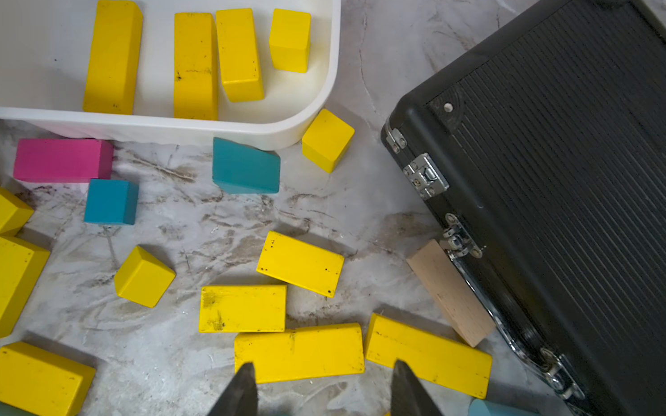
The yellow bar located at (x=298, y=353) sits 0.212m from the camera.
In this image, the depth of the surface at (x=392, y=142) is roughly 0.229m.
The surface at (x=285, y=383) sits 0.222m from the camera.
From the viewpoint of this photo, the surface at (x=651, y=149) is 0.209m away.
